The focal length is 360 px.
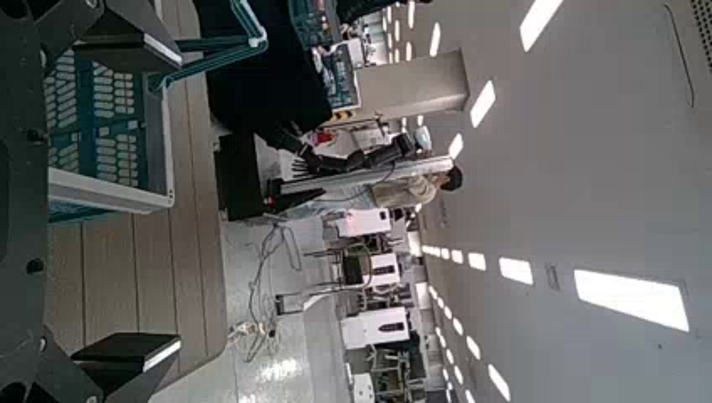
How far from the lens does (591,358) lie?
3136 millimetres

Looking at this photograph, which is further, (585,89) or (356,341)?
(356,341)

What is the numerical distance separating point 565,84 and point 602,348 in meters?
2.182

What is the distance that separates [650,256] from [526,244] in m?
1.856

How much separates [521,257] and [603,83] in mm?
2401

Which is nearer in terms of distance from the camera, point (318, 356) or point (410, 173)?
point (410, 173)

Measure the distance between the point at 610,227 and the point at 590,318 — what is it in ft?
2.996

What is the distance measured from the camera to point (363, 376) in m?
5.581

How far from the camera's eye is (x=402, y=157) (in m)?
2.327

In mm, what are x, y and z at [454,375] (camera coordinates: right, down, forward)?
(1964, 3489, 7341)

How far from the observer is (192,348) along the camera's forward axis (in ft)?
1.977

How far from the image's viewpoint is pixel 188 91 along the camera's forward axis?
2.411ft

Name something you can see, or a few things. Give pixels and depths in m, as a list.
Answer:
- black-draped table (267, 76): 2.061 m

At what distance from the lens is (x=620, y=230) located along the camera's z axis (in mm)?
2534

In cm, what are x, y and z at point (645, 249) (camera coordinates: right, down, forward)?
(185.6, 29.3, 231.8)

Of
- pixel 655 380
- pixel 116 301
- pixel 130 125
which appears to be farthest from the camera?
pixel 655 380

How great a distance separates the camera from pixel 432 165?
2369 mm

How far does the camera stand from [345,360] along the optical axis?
5563mm
